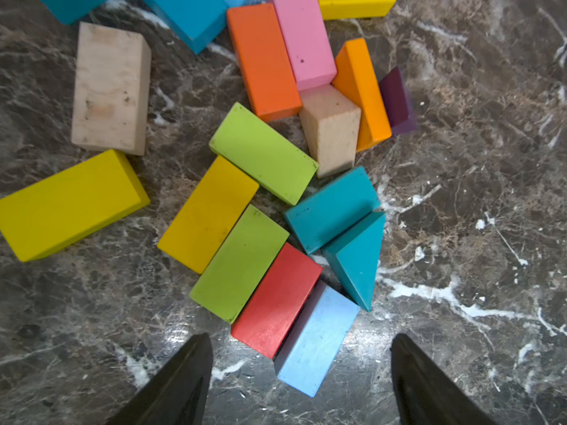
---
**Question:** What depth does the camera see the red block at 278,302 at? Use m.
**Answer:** 0.145 m

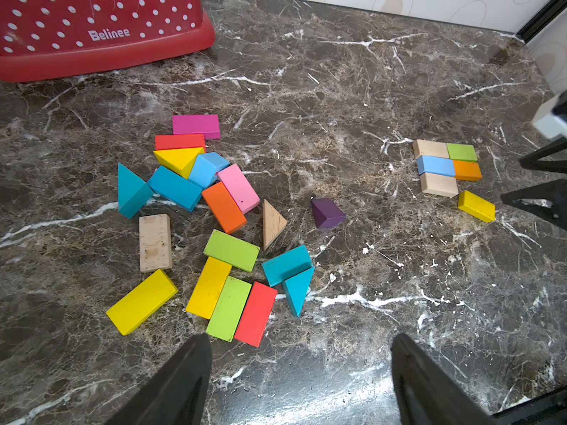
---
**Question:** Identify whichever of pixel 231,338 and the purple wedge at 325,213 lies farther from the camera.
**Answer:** the purple wedge at 325,213

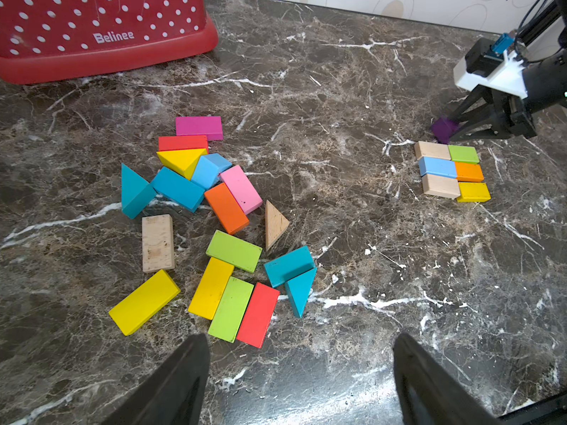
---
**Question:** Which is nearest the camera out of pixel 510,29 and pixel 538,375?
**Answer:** pixel 538,375

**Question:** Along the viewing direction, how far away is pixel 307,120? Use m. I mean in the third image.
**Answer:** 0.392 m

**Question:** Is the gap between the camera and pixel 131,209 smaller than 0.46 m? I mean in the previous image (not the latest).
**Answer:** yep

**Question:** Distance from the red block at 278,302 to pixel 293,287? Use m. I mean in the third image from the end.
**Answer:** 0.012 m

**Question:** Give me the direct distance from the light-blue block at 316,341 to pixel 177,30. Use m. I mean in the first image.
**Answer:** 0.195 m

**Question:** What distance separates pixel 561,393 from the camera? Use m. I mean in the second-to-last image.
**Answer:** 0.313 m

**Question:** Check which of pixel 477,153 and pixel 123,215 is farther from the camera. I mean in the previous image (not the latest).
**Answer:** pixel 477,153

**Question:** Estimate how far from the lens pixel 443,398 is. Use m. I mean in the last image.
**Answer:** 0.061 m

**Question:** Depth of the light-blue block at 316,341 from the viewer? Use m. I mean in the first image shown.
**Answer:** 0.149 m

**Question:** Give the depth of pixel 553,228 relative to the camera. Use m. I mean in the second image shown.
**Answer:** 0.407 m

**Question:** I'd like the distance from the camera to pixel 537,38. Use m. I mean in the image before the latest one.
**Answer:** 0.612 m

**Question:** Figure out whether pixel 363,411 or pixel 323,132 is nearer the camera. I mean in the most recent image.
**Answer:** pixel 363,411

